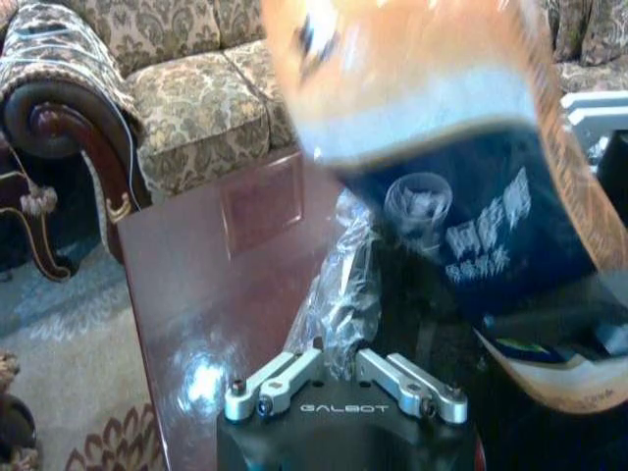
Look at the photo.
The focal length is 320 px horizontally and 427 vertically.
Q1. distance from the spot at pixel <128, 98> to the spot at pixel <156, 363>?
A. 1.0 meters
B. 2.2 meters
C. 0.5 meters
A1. A.

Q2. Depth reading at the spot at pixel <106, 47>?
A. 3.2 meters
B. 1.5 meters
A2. B.

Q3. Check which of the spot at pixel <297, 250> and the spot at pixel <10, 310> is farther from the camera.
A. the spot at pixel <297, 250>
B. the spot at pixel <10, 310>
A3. B.

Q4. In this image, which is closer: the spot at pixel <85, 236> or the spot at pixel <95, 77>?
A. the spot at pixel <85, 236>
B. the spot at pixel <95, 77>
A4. B.

